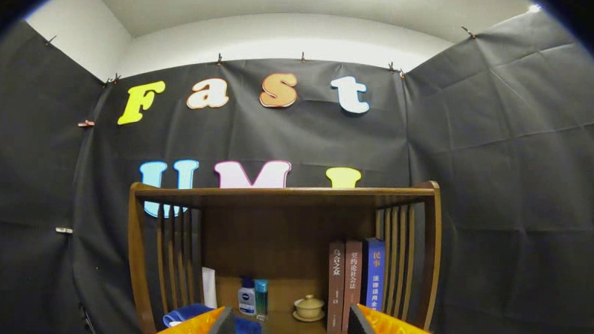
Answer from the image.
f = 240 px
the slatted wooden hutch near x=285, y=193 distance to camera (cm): 39.0
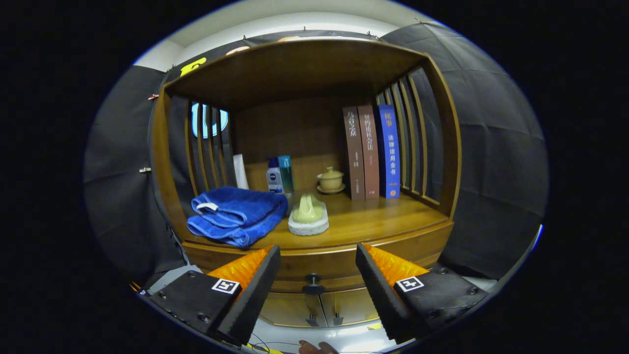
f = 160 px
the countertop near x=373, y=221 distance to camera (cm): 27.9
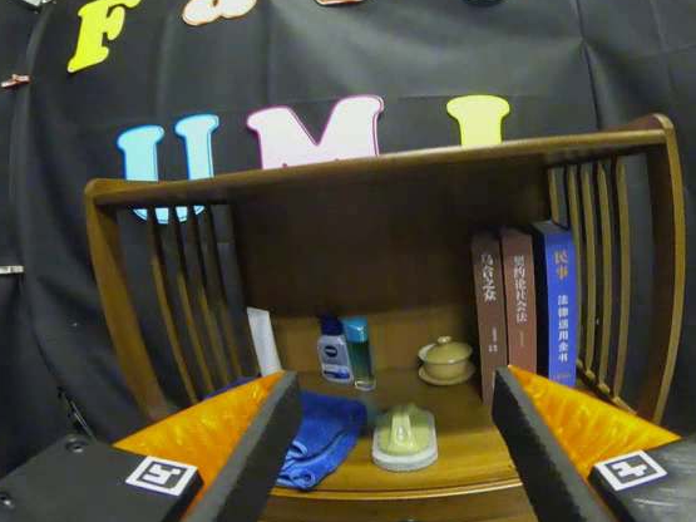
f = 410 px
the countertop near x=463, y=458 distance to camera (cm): 41.5
